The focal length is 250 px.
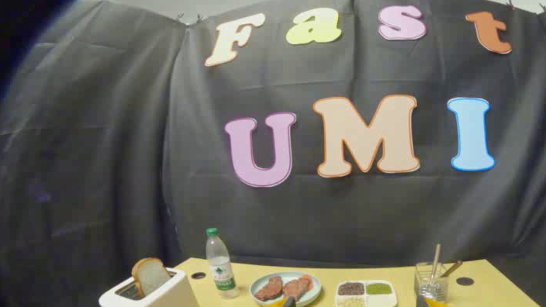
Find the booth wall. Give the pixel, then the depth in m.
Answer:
[357,214], 0.869 m

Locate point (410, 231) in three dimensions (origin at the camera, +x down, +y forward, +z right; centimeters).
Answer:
(32.0, 77.7, 48.9)

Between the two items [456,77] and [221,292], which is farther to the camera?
[456,77]

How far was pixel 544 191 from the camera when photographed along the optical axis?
0.527 metres

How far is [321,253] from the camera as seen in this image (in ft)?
3.040

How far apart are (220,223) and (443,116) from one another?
1.039 m

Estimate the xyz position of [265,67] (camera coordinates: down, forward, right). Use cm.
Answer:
(-42.1, 104.3, -5.9)

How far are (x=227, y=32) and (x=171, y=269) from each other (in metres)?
1.165

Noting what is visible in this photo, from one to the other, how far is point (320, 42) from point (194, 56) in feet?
2.143

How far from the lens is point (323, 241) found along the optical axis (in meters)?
0.924

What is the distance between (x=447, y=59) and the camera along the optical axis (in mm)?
760

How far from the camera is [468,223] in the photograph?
66.4cm

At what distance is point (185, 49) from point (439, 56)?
4.033 feet

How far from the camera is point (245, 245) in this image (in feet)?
3.460

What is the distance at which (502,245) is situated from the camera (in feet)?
1.932

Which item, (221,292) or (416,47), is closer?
(221,292)

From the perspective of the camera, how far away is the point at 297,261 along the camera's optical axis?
966 mm
